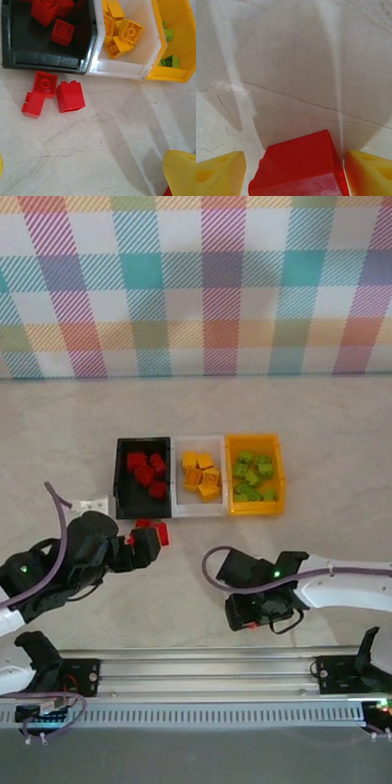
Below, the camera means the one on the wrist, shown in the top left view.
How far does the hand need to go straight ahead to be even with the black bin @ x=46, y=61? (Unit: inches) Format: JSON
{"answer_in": 6.2}
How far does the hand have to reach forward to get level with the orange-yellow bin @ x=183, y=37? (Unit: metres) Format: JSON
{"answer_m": 0.302}
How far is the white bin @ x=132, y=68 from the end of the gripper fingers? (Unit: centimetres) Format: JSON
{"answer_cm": 22.5}
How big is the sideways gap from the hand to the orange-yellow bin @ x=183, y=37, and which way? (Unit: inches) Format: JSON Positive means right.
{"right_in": 8.8}
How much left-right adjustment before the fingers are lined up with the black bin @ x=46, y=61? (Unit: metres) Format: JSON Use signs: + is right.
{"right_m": -0.048}
